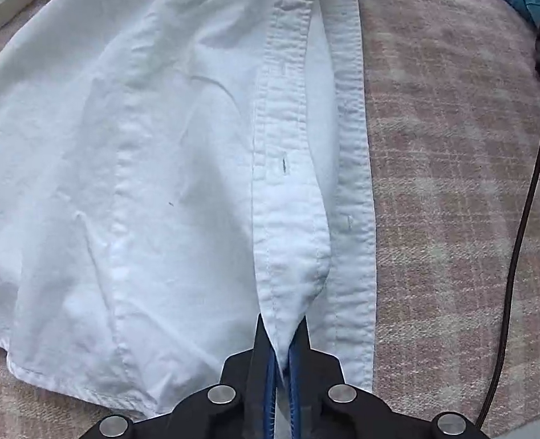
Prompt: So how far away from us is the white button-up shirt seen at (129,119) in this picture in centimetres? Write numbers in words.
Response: fifteen centimetres

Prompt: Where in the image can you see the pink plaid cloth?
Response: (449,142)

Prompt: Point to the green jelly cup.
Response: not in this picture

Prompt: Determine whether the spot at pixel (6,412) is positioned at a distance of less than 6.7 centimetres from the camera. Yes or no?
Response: no

